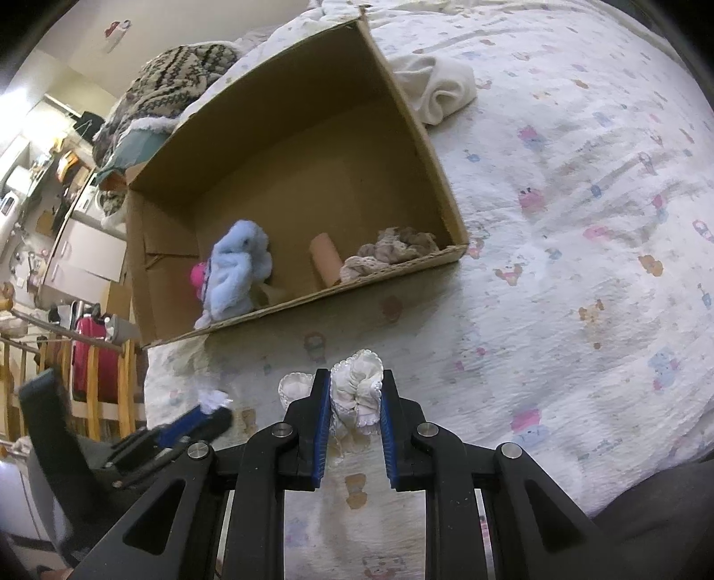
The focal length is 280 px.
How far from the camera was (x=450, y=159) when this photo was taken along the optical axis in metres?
0.216

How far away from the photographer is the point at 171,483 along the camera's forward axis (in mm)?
49

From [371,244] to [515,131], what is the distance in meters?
0.184

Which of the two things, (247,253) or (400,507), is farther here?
(247,253)

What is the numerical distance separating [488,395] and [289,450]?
12.5 cm

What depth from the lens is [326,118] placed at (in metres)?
0.224

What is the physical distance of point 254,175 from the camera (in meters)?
0.261

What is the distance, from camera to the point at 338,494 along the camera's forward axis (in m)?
0.170

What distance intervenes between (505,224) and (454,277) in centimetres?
6.5

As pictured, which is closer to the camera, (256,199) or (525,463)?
(525,463)

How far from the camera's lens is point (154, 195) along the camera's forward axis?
9.34 inches

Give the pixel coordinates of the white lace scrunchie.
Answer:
(357, 391)

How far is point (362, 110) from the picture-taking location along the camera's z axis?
0.214 meters

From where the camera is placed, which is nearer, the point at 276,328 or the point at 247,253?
the point at 247,253

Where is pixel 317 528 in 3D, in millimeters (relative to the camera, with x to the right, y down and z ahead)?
(-28, 161, 154)

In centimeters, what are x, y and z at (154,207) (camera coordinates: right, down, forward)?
(-23.2, -11.9, 23.9)

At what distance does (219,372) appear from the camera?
0.257 m

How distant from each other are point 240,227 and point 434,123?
0.214 metres
